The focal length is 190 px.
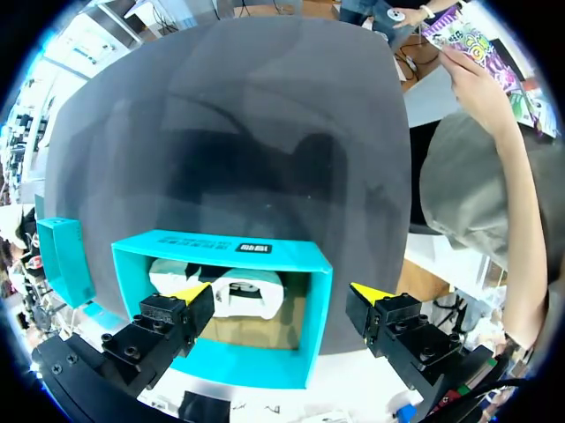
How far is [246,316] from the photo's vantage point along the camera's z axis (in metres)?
0.38

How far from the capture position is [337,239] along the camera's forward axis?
369 mm

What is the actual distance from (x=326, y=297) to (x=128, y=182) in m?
0.51

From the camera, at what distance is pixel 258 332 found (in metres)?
0.39

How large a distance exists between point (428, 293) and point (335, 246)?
1575 millimetres

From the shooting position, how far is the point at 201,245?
11.43 inches

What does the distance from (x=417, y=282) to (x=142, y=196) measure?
1746 millimetres

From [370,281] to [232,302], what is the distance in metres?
0.30

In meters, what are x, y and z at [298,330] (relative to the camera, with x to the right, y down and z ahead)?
(0.042, 0.274, 0.386)

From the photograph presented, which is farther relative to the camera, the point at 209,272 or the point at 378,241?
the point at 378,241

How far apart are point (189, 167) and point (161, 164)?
81mm

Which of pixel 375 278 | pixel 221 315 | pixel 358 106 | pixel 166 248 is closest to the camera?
pixel 166 248

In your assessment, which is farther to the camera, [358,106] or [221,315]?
[358,106]

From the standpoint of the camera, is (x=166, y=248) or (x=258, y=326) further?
(x=258, y=326)

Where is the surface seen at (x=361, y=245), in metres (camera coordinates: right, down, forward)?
(0.171, 0.064, 0.371)

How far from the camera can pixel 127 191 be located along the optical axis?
357 millimetres

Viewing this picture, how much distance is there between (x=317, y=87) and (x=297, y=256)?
1.155 ft

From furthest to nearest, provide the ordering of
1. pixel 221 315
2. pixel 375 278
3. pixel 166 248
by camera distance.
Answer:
pixel 375 278, pixel 221 315, pixel 166 248

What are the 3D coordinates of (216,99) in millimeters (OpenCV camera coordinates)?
(-142, -258, 337)

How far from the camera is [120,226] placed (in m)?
0.37

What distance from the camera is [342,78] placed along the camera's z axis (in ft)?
1.08

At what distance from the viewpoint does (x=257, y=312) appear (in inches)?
11.43

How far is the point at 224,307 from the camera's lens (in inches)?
11.04
